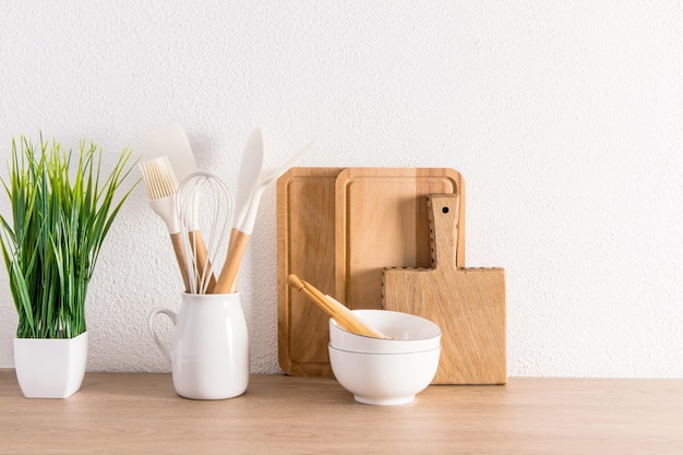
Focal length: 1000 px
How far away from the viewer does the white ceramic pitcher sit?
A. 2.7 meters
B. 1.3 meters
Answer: B.
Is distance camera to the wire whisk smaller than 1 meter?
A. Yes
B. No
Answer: B.
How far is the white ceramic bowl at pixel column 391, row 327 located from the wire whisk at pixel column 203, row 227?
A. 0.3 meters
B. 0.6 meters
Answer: A.
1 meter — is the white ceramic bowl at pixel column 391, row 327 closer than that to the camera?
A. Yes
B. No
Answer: B.
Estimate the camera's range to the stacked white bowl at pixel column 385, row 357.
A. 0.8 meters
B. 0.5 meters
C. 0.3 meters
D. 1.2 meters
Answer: D.
